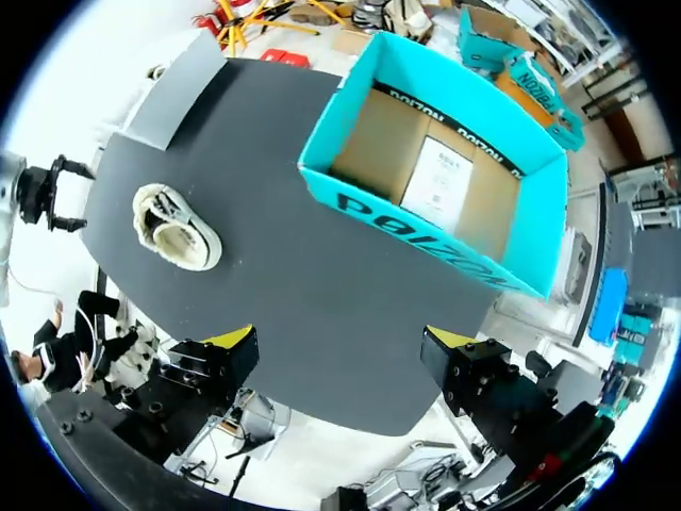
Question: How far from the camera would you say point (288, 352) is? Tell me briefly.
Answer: Close to 37.8 centimeters.

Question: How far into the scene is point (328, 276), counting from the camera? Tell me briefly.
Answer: 37.8 centimeters, roughly.

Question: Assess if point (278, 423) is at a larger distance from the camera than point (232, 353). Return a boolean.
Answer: True

